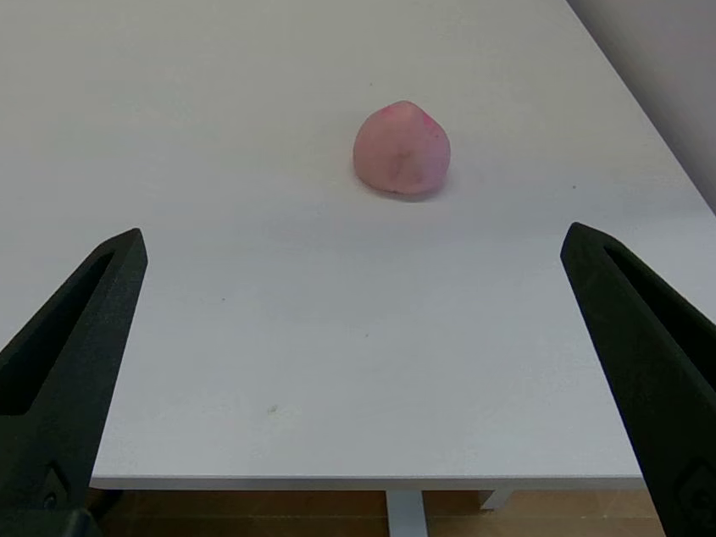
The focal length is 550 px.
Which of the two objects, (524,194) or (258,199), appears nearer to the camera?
(258,199)

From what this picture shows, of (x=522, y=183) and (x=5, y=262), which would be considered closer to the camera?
(x=5, y=262)

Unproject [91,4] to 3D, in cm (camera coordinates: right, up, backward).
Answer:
(-27.6, 28.0, -52.7)

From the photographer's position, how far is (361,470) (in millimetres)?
259

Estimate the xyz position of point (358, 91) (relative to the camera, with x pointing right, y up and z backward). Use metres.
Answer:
(-0.001, 0.155, -0.487)

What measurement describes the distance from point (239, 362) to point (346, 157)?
0.196m

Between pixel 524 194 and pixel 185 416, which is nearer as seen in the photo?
pixel 185 416

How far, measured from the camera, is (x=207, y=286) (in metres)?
0.313

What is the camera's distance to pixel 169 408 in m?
0.258

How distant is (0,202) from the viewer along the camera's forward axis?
1.066 ft

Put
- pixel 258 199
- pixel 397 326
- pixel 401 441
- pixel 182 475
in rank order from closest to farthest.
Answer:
pixel 182 475, pixel 401 441, pixel 397 326, pixel 258 199

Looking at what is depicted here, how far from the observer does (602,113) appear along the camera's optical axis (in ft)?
1.741

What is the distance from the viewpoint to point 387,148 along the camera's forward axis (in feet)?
1.253

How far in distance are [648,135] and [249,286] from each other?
1.293 feet

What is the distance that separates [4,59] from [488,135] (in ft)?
1.412

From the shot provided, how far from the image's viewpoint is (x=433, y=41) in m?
0.577

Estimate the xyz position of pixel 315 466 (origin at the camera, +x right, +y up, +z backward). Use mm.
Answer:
(-20, -93, -256)

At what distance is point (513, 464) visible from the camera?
0.278 metres

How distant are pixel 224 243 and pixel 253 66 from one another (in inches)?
8.86

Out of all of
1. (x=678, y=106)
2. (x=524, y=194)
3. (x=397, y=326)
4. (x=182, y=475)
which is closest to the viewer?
(x=182, y=475)

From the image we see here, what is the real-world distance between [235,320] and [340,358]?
0.061 m

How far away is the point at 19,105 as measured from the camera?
0.395 m

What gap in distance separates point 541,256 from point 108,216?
286 millimetres
